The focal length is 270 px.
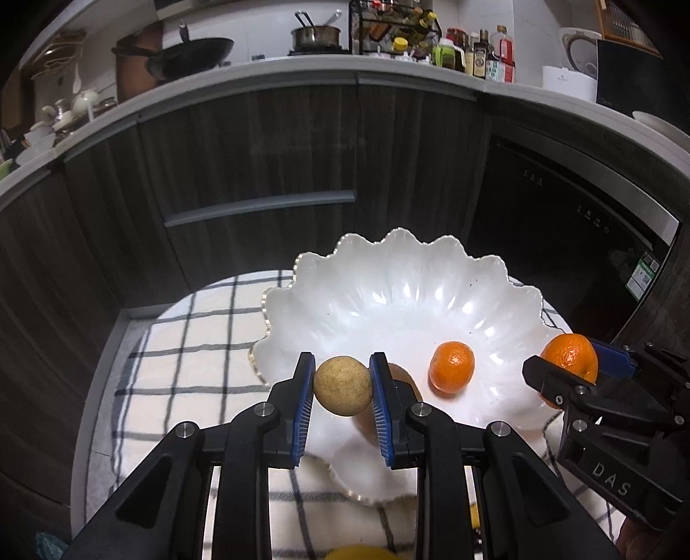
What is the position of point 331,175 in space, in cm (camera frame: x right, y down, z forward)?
(-2.8, -32.6, 67.7)

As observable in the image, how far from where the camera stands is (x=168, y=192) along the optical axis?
604 millimetres

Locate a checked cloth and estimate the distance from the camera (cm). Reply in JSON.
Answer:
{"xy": [189, 366], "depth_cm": 24.9}

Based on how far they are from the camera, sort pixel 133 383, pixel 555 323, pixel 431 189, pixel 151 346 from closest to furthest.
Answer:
pixel 133 383 < pixel 151 346 < pixel 555 323 < pixel 431 189

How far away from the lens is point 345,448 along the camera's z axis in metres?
0.180

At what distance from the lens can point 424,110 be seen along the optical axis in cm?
56.9

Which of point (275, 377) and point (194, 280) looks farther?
point (194, 280)

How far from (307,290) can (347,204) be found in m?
0.543

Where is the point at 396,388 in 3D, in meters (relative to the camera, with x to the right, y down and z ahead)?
(0.019, 0.033, 0.088)

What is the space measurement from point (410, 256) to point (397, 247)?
0.066 feet

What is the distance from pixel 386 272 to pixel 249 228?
0.563 metres

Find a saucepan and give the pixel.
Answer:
[314,36]

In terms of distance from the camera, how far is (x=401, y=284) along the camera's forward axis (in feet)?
1.028

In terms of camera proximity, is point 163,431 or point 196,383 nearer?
point 163,431

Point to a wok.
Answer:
[194, 54]

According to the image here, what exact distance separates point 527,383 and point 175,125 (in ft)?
2.674

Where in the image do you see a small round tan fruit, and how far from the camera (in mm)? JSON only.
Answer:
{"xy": [342, 385], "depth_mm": 101}

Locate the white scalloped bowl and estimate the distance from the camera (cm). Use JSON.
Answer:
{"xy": [400, 267], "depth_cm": 31.3}

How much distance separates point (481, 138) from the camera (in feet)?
2.053

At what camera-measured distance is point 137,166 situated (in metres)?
0.517

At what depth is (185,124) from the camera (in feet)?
1.606

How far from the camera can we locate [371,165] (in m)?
0.670
